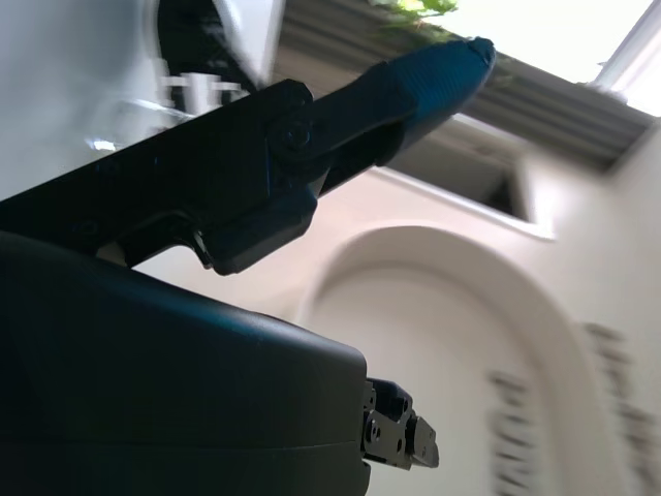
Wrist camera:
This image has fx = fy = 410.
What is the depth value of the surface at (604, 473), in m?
I'd estimate 0.836 m.
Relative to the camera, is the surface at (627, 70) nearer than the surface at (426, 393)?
No
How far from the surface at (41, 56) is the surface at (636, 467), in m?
The distance is about 1.189 m.
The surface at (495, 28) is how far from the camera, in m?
I'd say 1.448 m.
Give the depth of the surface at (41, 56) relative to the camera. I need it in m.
It's 0.304 m away.
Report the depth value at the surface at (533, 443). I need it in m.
Depth: 0.916 m.
